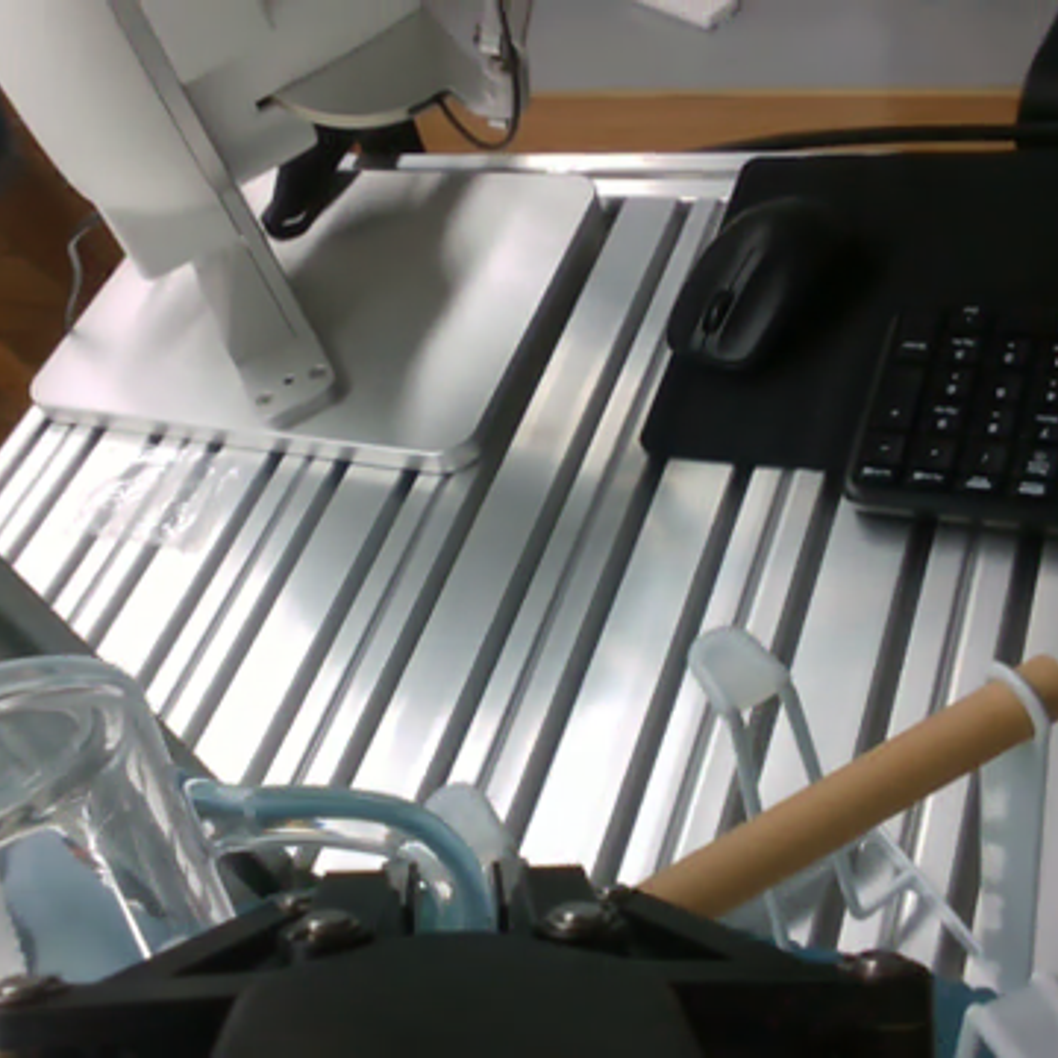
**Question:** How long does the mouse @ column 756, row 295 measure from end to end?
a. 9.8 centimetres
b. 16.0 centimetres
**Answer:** a. 9.8 centimetres

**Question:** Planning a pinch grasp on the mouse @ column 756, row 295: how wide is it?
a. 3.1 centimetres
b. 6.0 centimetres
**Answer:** b. 6.0 centimetres

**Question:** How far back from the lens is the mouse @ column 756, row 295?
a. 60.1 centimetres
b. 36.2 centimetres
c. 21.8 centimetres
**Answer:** a. 60.1 centimetres

